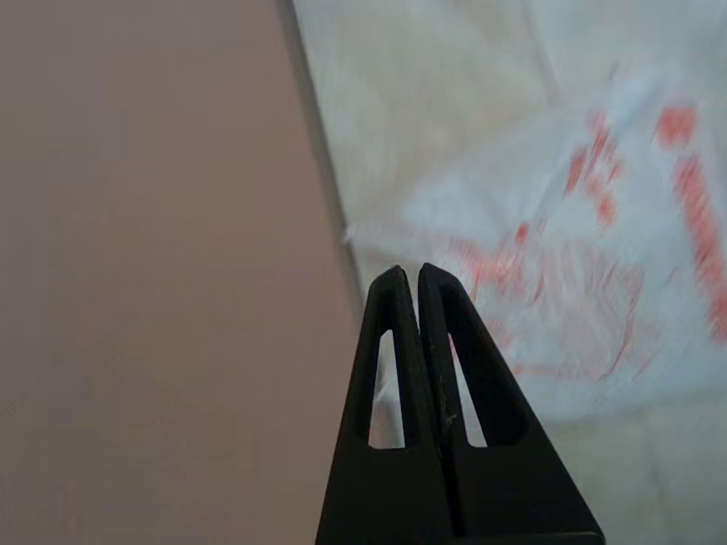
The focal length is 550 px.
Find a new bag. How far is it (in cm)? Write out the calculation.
Pixel: (585, 251)
Endpoints: (504, 134), (629, 409)
Size in pixels = √((629 − 504)² + (409 − 134)²) = 302 px
Real size ≈ 33.5 cm
Depth = focal length × real size ÷ size in pixels = 550 × 33.5 ÷ 302 = 61.0 cm
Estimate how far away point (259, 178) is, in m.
0.55
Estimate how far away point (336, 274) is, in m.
0.67
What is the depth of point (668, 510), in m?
0.66
